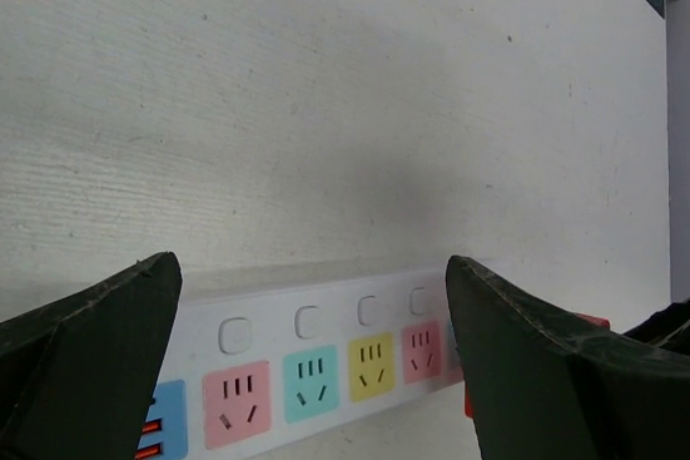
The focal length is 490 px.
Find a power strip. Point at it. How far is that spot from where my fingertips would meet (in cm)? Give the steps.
Where the fingertips would meet: at (311, 267), depth: about 14.9 cm
Power strip: at (269, 369), depth: about 23.7 cm
Forward = object depth - fingertip depth = 23.7 - 14.9 = 8.8 cm
Right of the fingertips: about -2.3 cm
Down from the fingertips: about 5.9 cm
Total distance = sqrt(forward^2 + right^2 + down^2) = sqrt(8.8^2 + (-2.3)^2 + 5.9^2) = 10.8 cm
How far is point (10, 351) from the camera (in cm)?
7.6
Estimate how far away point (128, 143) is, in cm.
23.2
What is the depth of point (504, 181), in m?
0.42
